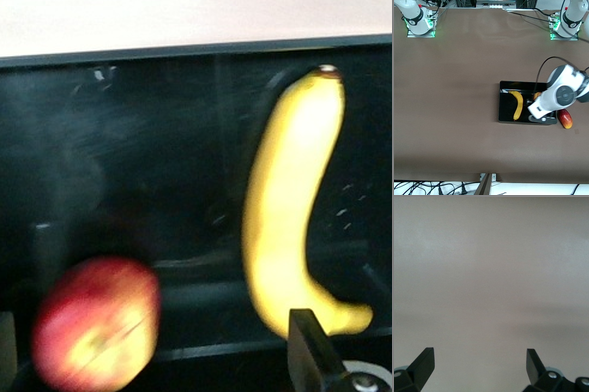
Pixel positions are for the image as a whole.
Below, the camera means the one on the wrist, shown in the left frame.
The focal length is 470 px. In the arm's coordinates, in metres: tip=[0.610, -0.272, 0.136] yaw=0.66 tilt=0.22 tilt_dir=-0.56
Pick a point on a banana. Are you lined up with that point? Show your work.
Banana: pixel (295, 201)
Going straight down, the gripper lands at: (149, 177)
Gap right in the image ≈ 0.086 m
Gap up in the image ≈ -0.008 m
Image right, in the arm's axes = (cos(yaw), sin(yaw)) = (cos(0.66), sin(0.66)) = (0.790, 0.613)
Image up, in the arm's axes = (-sin(yaw), cos(yaw)) = (-0.613, 0.790)
Move = gap right * image right + gap up * image up = 0.086 * (0.790, 0.613) + (-0.008) * (-0.613, 0.790) = (0.073, 0.046) m
Target = tip + move = (0.610, -0.272) + (0.073, 0.046) = (0.683, -0.226) m
Distance to move = sqrt(0.073^2 + 0.046^2) = 0.086 m
Lined up (within 0.02 m)? 0.086 >= 0.02, so no
